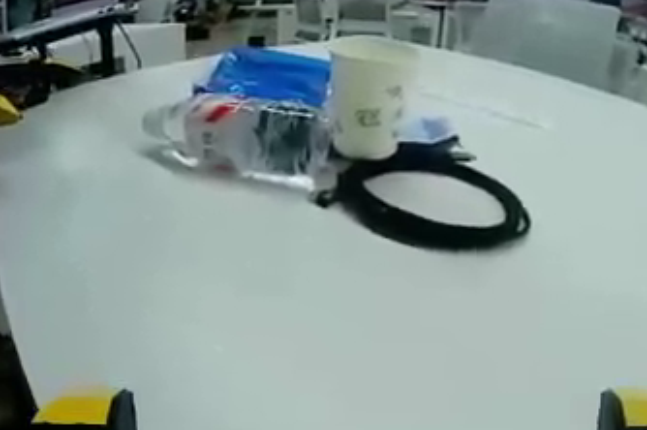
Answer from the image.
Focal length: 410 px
[request] Who's farther from the camera here, the bottle or the bag?
[reply] bag
[request] From this vantage point, how far off is the paper cup, in mm? Leave out the unit.
[reply] 286
[request] Determine the physical width of the paper cup. Use mm. Leave out the unit.
[reply] 61
